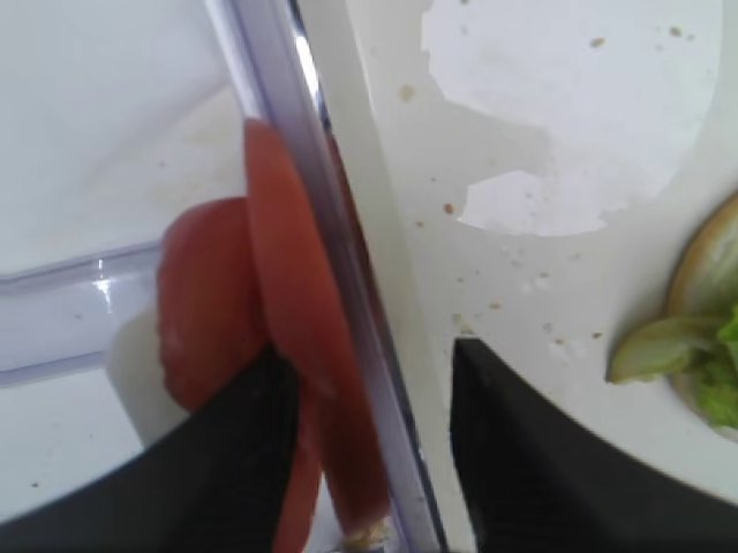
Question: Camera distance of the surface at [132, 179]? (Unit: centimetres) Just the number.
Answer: 15.3

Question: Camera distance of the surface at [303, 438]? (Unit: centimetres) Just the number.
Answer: 11.3

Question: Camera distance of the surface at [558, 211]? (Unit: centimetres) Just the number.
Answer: 15.4

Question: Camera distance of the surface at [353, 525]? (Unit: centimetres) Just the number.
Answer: 11.1

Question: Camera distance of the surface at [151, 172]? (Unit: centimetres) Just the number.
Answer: 15.2

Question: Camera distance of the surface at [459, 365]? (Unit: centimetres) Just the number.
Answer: 10.7

